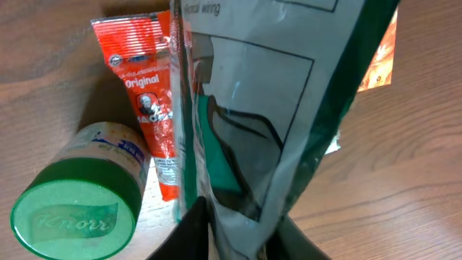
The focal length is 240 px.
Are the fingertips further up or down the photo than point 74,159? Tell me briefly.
The fingertips are further down in the photo.
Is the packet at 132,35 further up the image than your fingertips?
yes
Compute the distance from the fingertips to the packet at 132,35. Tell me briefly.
roughly 13.5 centimeters
